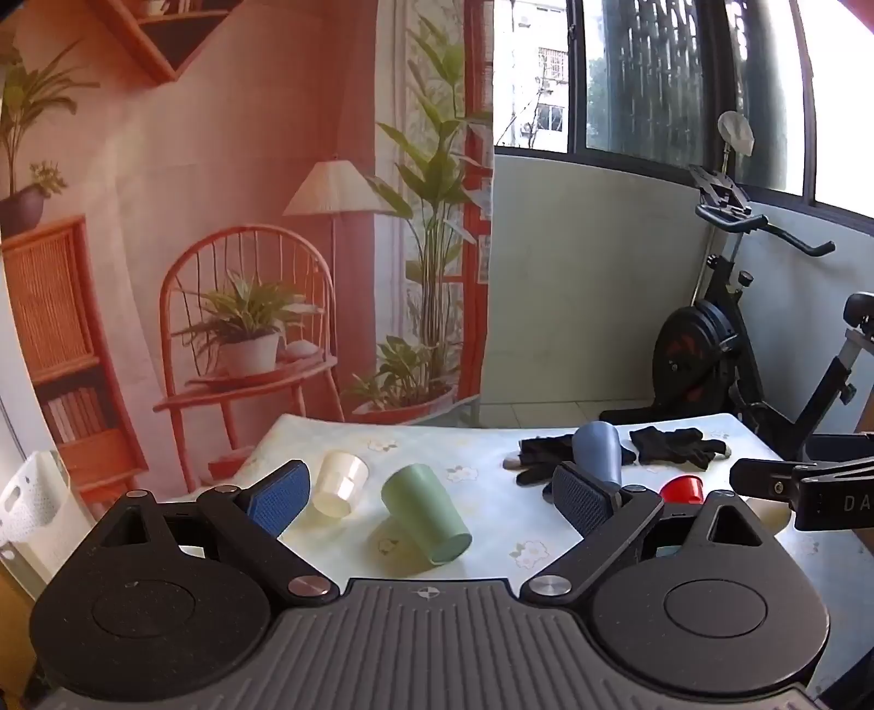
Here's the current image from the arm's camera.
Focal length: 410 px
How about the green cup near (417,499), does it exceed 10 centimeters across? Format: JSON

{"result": false}

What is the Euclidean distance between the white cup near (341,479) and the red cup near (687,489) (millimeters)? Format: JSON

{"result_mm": 424}

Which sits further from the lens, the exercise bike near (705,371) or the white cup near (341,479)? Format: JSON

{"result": "exercise bike"}

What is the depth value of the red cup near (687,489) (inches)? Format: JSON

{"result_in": 16.4}

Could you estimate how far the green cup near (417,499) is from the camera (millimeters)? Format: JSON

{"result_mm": 419}

